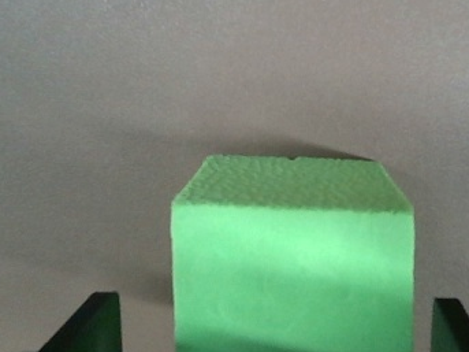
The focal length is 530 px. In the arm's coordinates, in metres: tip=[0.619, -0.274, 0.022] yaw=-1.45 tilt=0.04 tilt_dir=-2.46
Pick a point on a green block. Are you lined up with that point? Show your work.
Green block: at (291, 317)
Going straight down, the gripper lands at: (277, 324)
Offset right in the image ~ 0.005 m
Offset up in the image ~ 0.018 m
Image right, in the arm's axes = (cos(yaw), sin(yaw)) = (cos(-1.45), sin(-1.45)) = (0.121, -0.993)
Image up, in the arm's axes = (-sin(yaw), cos(yaw)) = (0.993, 0.121)
Move = offset right * image right + offset up * image up = 0.005 * (0.121, -0.993) + 0.018 * (0.993, 0.121) = (0.018, -0.003) m
Goal = tip + move = (0.619, -0.274) + (0.018, -0.003) = (0.637, -0.277) m
Length of the move = sqrt(0.018**2 + (-0.003)**2) = 0.018 m
Lined up (within 0.02 m)? 0.018 < 0.02, so yes
